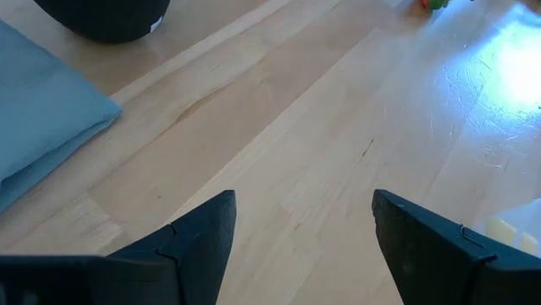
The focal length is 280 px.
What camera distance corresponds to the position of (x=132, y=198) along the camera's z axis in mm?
184

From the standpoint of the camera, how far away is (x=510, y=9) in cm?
45.3

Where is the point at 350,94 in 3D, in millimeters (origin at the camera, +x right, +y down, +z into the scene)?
(79, -58, 278)

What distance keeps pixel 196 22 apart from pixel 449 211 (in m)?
0.291

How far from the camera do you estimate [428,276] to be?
0.069 metres

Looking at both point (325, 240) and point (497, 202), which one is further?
point (497, 202)

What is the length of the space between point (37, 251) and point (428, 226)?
19.8 centimetres

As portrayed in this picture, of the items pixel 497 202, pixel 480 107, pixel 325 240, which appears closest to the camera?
pixel 325 240

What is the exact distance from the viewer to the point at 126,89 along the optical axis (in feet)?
0.702

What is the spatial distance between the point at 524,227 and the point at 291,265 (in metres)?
0.247

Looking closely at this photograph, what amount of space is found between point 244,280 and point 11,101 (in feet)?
0.600

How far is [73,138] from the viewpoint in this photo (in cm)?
18.1

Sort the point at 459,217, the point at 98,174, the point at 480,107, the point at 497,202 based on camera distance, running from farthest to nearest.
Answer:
1. the point at 480,107
2. the point at 497,202
3. the point at 459,217
4. the point at 98,174

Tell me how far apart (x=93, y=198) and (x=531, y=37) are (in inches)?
24.12

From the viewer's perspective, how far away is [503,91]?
1.159 ft

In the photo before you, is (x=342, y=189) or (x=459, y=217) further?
(x=459, y=217)

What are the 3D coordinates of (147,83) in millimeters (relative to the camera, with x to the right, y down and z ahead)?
(-97, -54, 221)

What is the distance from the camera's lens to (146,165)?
0.642 feet

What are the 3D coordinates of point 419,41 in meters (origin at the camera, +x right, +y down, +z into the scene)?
(0.186, -0.139, 0.348)

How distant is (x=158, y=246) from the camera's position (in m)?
0.065

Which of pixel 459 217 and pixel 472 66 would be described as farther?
pixel 472 66

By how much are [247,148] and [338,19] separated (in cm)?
20.2

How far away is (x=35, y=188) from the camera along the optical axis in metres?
0.171
